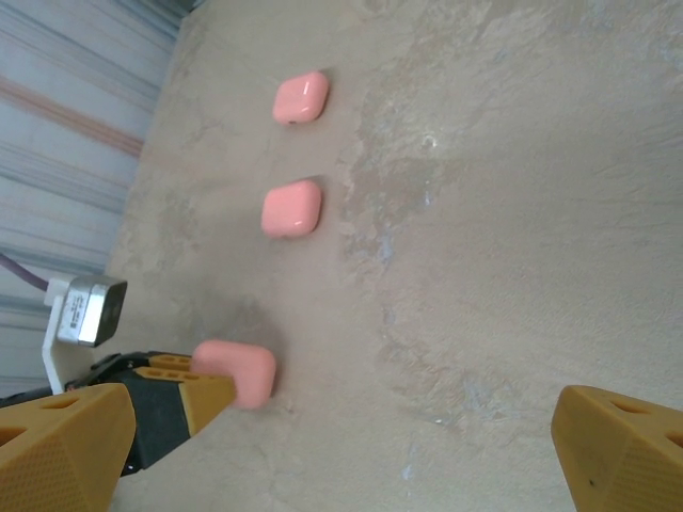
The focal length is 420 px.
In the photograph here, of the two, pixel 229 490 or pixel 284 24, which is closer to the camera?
pixel 229 490

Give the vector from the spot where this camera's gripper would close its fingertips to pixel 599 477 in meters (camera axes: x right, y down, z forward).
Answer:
(0.049, 0.008, -0.015)

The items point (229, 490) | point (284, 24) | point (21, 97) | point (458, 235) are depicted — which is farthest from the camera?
point (21, 97)

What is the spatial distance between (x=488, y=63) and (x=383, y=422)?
23.1cm

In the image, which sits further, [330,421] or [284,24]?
[284,24]

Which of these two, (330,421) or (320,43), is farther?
(320,43)

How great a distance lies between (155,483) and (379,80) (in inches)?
16.37

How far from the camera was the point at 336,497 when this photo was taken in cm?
25.5

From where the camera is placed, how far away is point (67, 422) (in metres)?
0.07

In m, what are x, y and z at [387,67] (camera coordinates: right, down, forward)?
(0.038, -0.146, 0.329)

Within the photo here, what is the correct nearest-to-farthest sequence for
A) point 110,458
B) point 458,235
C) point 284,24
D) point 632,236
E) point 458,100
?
point 110,458
point 632,236
point 458,235
point 458,100
point 284,24

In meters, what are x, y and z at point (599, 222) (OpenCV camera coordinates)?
(0.123, -0.015, 0.198)

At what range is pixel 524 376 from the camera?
0.20 metres

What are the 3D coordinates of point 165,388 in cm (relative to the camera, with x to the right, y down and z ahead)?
(-10.8, 8.5, 26.2)

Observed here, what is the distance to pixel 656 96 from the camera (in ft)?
0.64

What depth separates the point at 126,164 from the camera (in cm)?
72.9

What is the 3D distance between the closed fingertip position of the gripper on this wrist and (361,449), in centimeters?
18.0

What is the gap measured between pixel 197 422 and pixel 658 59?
32.3 cm

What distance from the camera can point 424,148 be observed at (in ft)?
0.93

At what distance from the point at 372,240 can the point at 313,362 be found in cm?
9.6

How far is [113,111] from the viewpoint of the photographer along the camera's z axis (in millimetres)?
711

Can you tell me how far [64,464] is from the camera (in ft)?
0.24

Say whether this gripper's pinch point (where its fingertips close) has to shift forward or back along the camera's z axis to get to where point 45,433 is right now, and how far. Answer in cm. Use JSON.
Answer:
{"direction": "back", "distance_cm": 2.4}

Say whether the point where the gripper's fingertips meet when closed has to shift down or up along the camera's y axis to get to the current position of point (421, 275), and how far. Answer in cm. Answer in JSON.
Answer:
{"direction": "up", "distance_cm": 2.0}

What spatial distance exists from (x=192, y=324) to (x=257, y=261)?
111mm

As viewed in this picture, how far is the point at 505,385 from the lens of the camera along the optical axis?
8.13 inches

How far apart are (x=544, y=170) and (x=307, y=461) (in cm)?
23.1
